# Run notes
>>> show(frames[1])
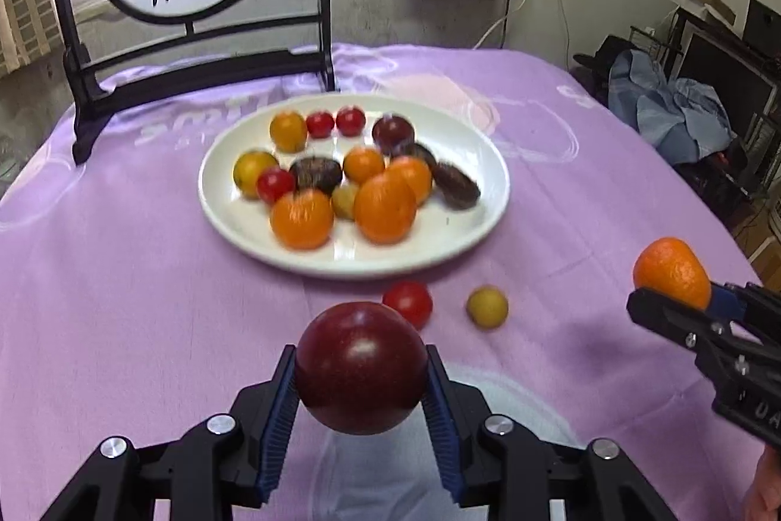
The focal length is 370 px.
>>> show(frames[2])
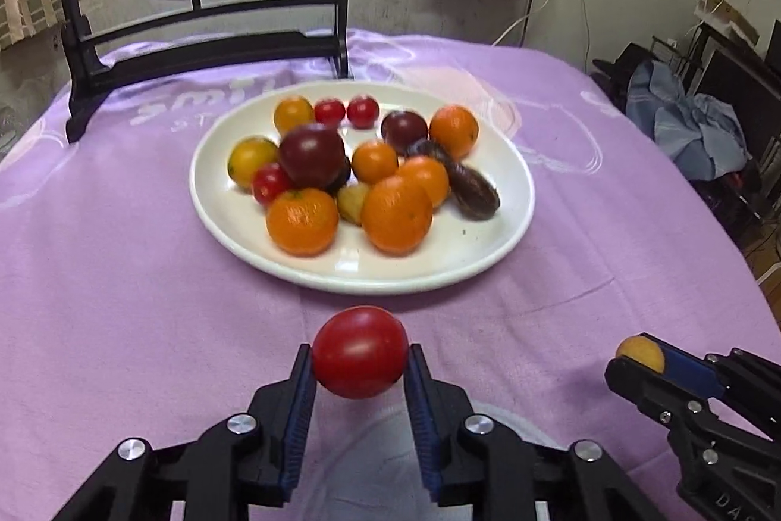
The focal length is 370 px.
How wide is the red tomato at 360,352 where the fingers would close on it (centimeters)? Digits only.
3.0

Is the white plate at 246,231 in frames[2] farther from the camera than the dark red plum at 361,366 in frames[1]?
yes

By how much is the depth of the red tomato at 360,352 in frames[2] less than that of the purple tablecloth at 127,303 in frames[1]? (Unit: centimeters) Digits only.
12.1

